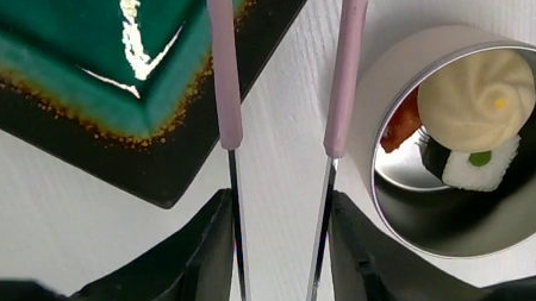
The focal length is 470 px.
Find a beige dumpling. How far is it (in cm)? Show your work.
Position in the image: (478, 100)
Endpoints: (424, 126), (534, 79)
Size in the image = √((534 - 424)² + (126 - 79)²) = 120 px
Real size ≈ 5.6 cm
Depth = focal length × real size / size in the image = 470 × 5.6 / 120 = 21.9 cm
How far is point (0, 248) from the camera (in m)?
0.290
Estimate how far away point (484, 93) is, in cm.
21.8
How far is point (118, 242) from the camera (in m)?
0.297
